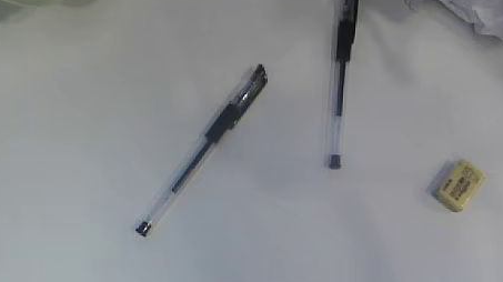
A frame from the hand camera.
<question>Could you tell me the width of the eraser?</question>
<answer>0.023m</answer>
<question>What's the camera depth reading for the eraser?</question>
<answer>0.396m</answer>
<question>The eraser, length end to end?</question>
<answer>0.036m</answer>
